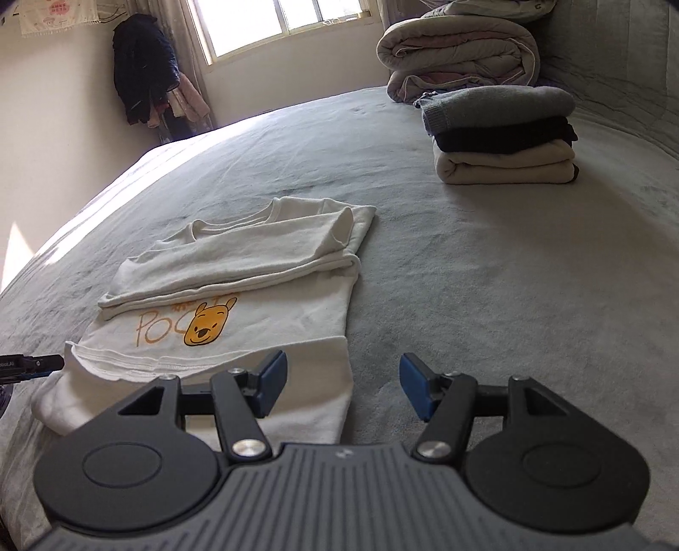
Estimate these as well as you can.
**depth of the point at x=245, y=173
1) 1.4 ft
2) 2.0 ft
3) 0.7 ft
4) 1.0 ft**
2

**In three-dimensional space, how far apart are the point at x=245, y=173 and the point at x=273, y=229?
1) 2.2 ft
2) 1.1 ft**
2

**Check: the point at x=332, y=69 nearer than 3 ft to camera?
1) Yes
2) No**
2

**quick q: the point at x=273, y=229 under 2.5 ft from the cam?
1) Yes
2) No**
1

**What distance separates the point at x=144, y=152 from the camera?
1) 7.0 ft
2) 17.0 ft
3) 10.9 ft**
1

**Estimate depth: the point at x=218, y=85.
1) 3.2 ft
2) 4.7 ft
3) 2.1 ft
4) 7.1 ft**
4

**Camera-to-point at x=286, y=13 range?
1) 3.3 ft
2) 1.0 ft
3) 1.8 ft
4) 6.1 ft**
4

